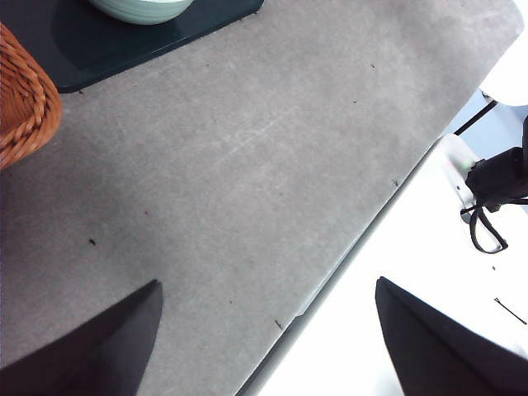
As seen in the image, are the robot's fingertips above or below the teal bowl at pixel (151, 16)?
Below.
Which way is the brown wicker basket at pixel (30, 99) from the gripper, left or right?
Left.
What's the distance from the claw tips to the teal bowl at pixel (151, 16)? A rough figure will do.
274 millimeters.
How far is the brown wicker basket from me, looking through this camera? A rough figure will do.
223 millimeters.
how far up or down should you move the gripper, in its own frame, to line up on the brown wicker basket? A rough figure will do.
Up 48 millimeters.
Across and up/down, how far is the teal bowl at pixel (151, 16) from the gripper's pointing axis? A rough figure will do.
Left 98 millimeters / up 102 millimeters.
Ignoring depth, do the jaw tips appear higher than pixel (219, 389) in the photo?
Yes.
